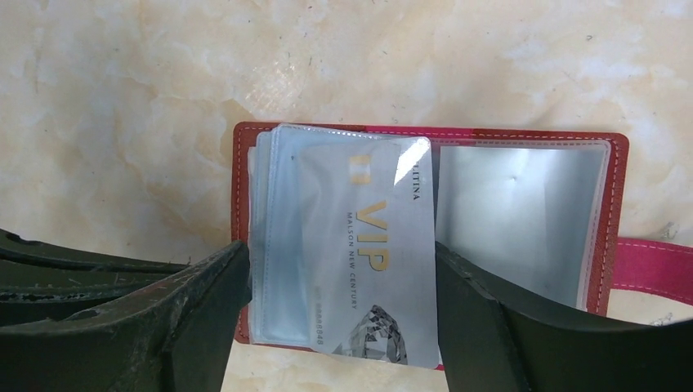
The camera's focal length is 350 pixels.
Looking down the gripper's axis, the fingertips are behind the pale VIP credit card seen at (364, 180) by 1.2 centimetres.
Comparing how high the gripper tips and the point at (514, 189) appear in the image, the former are lower.
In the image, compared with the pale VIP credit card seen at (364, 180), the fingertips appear lower.
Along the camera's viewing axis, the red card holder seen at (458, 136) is 14.7 centimetres out.
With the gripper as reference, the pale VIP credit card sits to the right.
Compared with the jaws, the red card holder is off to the right.
